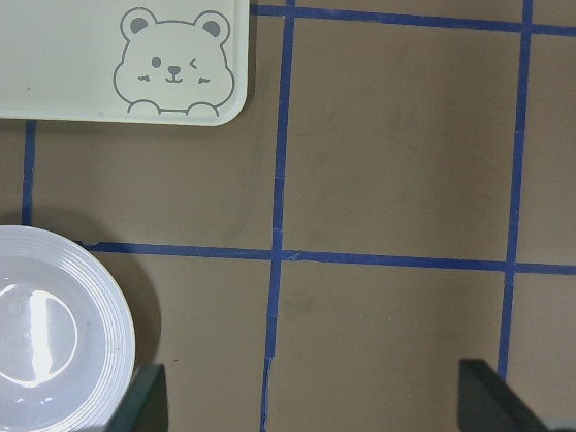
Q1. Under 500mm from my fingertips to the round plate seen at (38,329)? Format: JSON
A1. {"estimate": true}

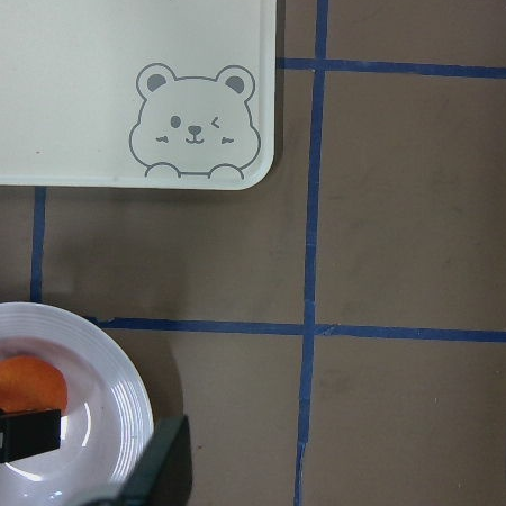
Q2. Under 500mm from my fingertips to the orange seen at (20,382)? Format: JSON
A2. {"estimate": true}

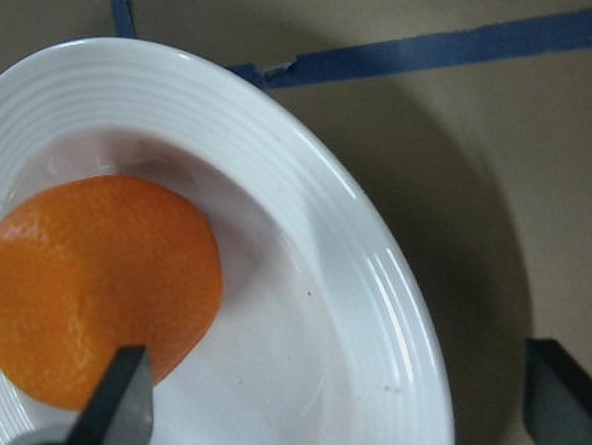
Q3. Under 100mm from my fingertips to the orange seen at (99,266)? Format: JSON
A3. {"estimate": true}

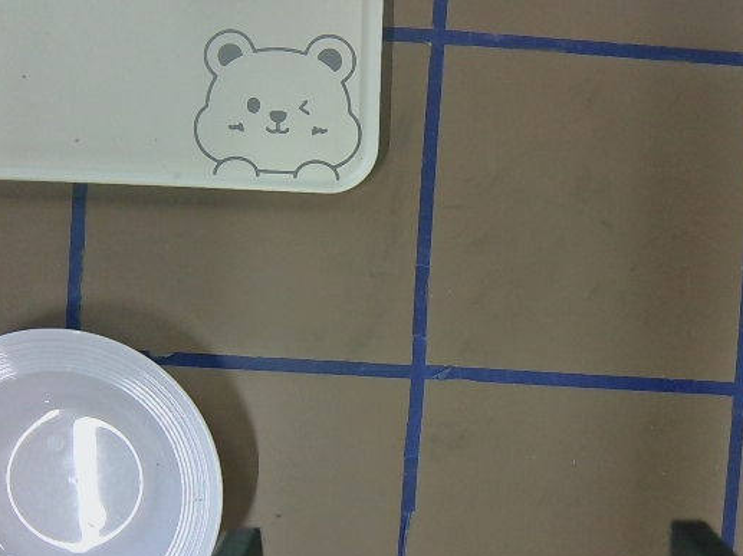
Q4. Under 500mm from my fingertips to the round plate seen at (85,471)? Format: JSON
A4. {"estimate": true}

